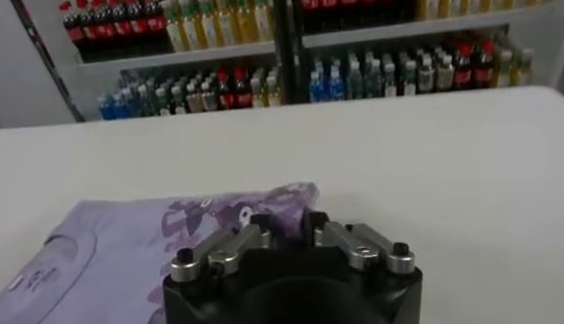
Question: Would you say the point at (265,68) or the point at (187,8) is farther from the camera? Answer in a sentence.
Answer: The point at (265,68), it's more distant.

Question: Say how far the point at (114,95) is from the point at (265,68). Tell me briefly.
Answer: Close to 697 mm.

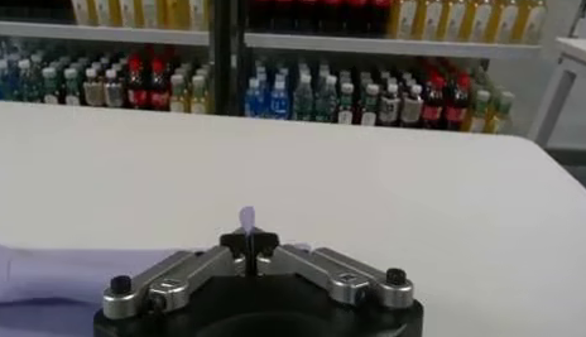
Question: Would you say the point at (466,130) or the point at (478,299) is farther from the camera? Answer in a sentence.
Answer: The point at (466,130), it's more distant.

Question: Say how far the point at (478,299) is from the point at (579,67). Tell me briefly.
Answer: Close to 1041 mm.

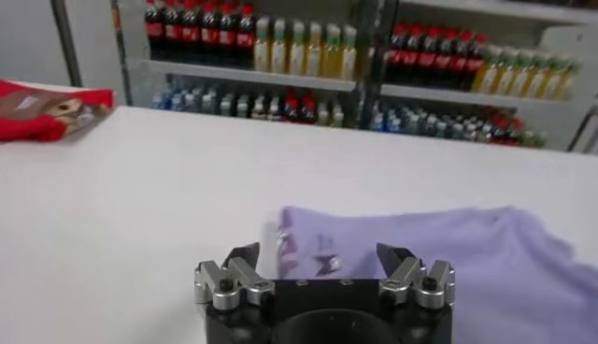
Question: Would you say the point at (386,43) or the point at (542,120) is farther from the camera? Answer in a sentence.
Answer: The point at (542,120), it's more distant.

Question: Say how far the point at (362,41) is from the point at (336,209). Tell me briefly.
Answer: Close to 1051 mm.

